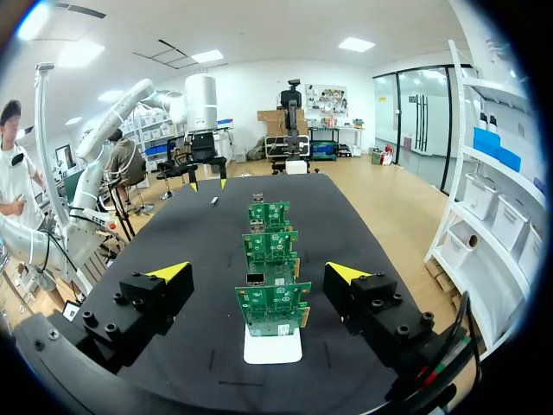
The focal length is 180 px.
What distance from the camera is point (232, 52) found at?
2915 millimetres

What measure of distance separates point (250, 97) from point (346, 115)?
2.410 meters

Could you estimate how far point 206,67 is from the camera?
135.80 inches

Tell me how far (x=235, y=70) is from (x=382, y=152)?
389.7 cm

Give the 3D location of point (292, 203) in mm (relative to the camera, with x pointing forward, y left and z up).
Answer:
(588, -88, -6)

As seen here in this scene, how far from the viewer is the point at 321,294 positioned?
277 millimetres

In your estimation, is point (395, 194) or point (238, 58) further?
point (238, 58)

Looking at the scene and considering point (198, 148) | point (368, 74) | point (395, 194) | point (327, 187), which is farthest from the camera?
point (368, 74)

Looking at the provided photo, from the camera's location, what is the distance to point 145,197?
112.69 inches

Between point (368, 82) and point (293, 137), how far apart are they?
3.278 meters

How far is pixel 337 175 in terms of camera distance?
2973mm

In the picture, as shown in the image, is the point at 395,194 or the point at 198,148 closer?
the point at 198,148

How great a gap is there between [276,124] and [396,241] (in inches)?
124.10

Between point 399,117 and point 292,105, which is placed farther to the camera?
point 399,117

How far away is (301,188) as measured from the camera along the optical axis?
69.3 cm

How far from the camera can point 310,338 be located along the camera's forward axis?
0.205 meters

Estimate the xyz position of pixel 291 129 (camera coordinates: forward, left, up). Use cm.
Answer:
(246.3, -37.6, 104.1)

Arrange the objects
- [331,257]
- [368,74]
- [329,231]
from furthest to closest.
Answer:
1. [368,74]
2. [329,231]
3. [331,257]

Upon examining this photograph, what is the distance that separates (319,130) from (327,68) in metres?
1.681

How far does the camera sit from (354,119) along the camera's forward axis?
3909 millimetres

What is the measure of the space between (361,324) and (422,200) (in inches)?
113.51

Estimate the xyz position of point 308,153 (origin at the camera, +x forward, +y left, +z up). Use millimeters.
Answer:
(3494, -868, 965)

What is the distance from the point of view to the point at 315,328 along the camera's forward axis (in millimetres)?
220
